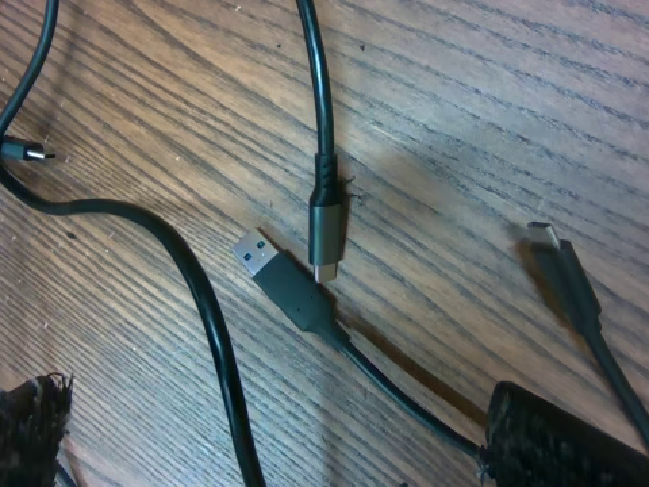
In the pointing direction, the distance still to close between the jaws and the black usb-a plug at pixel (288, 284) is 2 in.
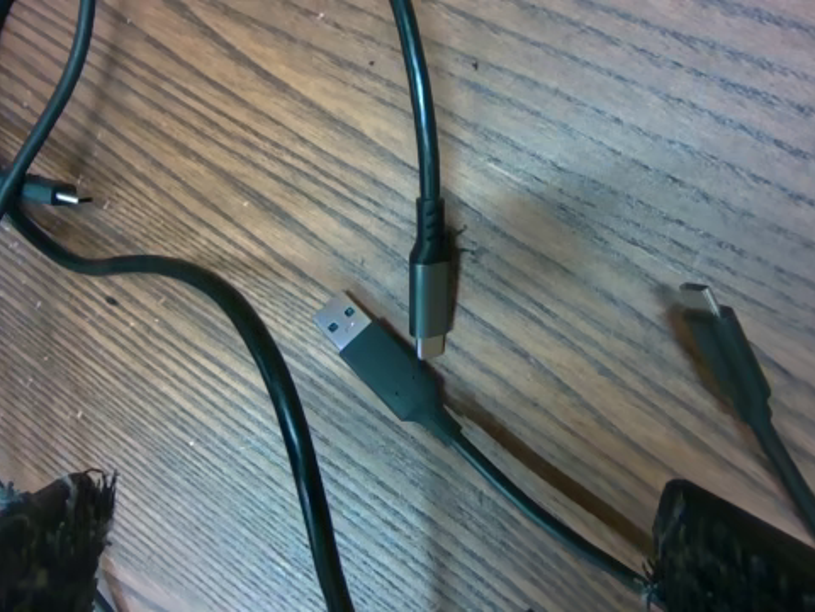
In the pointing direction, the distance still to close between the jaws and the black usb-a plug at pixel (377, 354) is 2 in.
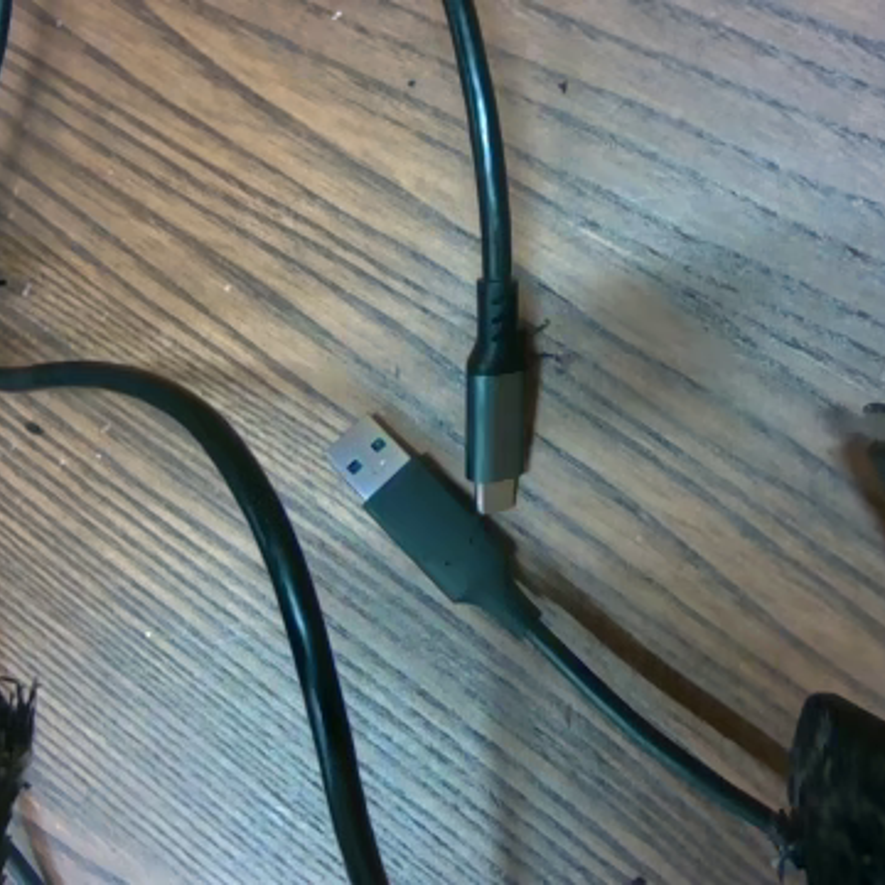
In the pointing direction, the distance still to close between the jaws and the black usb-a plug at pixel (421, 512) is 2 in.
